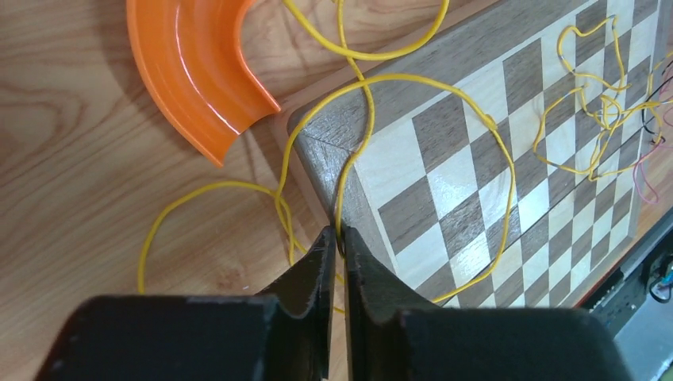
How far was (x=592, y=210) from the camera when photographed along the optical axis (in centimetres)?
27.5

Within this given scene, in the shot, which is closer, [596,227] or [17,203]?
[17,203]

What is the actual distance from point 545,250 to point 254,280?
213 mm

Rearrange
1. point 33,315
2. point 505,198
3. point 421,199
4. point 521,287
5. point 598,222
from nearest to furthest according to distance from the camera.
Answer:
1. point 33,315
2. point 421,199
3. point 505,198
4. point 521,287
5. point 598,222

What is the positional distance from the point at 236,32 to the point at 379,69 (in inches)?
2.20

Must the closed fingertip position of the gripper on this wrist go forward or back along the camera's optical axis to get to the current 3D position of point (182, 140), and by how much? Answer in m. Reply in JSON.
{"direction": "back", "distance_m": 0.022}

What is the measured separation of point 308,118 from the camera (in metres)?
0.12

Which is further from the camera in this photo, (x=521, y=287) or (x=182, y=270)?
(x=521, y=287)

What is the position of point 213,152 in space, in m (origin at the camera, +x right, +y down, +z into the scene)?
(-0.046, -0.014, 0.121)

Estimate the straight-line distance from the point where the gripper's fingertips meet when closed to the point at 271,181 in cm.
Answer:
3.8

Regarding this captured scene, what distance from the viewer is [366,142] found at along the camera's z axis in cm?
14.0

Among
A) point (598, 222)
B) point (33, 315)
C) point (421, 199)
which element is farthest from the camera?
point (598, 222)

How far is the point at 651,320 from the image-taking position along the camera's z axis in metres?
0.58

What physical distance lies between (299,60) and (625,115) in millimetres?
253

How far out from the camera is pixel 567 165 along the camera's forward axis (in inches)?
9.06

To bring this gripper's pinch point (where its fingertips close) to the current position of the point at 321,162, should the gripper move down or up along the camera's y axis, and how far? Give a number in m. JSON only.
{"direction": "up", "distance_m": 0.029}

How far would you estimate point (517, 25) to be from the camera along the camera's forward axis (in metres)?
0.17

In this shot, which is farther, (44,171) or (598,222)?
(598,222)

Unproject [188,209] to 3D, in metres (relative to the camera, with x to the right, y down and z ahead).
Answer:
(-0.061, 0.006, 0.136)

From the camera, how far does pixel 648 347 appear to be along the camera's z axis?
25.05 inches

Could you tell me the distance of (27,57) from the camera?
3.91 inches

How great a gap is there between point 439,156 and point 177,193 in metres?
0.12

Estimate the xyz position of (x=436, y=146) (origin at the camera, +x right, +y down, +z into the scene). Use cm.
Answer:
(4.4, -2.2, 16.1)

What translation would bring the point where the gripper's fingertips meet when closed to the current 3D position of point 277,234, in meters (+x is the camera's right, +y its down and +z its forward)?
(-0.029, 0.002, 0.012)

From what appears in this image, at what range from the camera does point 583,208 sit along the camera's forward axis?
26.4cm

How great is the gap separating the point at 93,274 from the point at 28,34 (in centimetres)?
8.1

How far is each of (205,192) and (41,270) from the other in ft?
0.20
